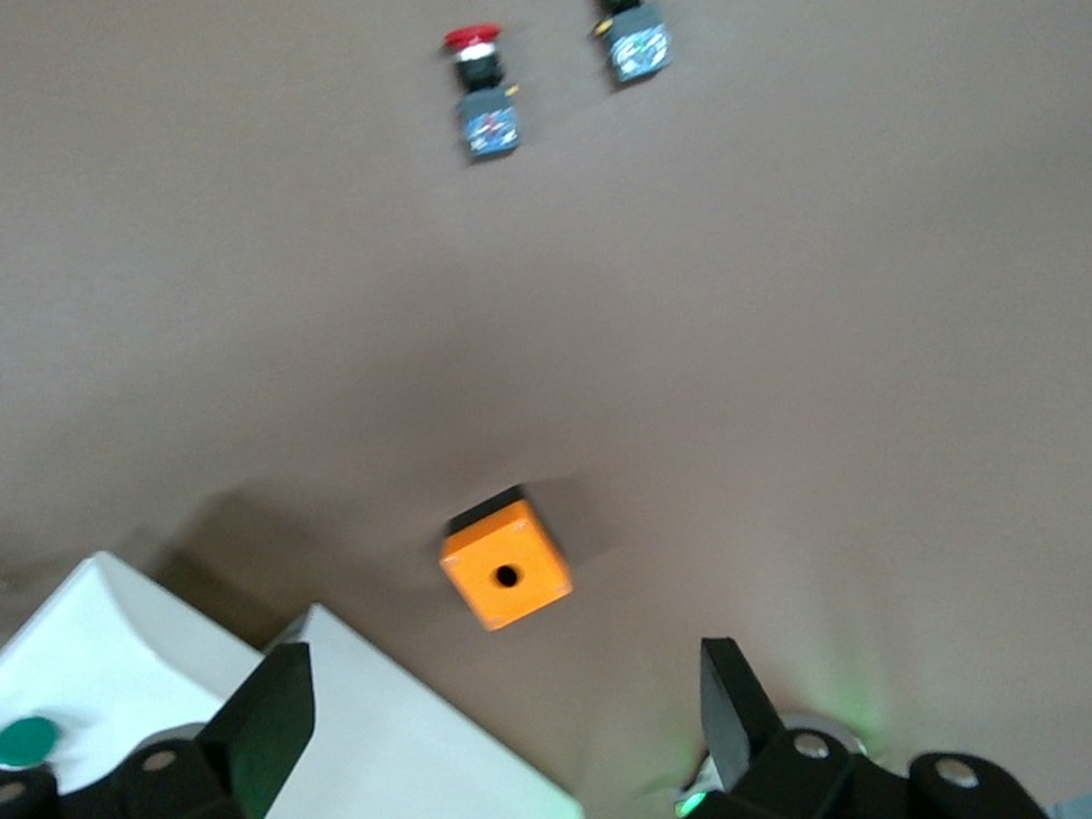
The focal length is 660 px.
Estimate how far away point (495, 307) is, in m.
0.508
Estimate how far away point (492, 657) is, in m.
0.618
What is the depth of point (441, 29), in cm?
44.1
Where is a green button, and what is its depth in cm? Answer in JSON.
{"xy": [40, 741], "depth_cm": 48.2}
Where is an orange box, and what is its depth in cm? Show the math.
Location: (502, 562)
Opposite edges: (472, 508), (530, 613)
Size in pixels = √((530 - 472)² + (613 - 508)²) = 120 px
Actual size ≈ 9.9 cm
Depth = focal length · actual size / size in pixels = 660 · 9.9 / 120 = 54.5 cm
